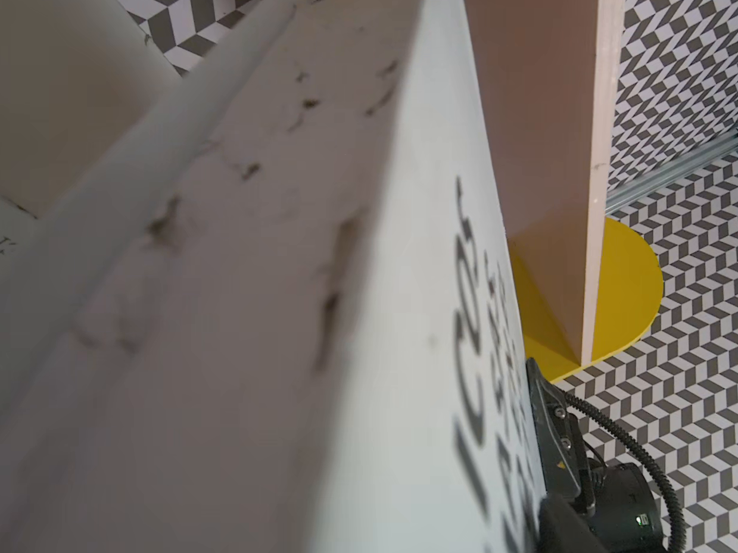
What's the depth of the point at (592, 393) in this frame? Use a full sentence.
The point at (592, 393) sits 68.2 centimetres from the camera.

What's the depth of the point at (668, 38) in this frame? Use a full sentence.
The point at (668, 38) sits 48.5 centimetres from the camera.

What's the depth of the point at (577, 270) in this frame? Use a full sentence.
The point at (577, 270) sits 30.1 centimetres from the camera.

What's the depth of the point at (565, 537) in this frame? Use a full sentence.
The point at (565, 537) sits 7.3 centimetres from the camera.

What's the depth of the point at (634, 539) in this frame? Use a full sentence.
The point at (634, 539) sits 27.7 centimetres from the camera.

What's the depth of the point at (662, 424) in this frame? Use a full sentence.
The point at (662, 424) sits 63.3 centimetres from the camera.

